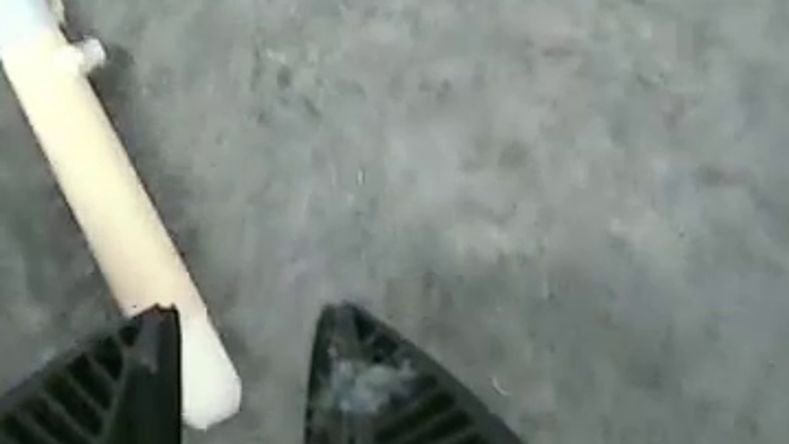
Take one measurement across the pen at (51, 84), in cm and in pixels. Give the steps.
True span ≈ 1.7 cm
Endpoints: (19, 101), (104, 59)
Span in pixels = √((104 - 19)² + (101 - 59)²) = 95 px
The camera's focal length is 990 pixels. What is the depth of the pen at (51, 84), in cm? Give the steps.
Distance from the camera = focal length · true span / span in pixels = 990 · 1.7 / 95 = 17.7 cm
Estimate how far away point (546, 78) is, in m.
0.170
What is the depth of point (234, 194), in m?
0.171
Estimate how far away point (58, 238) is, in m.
0.172
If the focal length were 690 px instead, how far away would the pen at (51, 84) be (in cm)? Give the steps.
Distance from the camera = focal length · true span / span in pixels = 690 · 1.7 / 95 = 12.3 cm
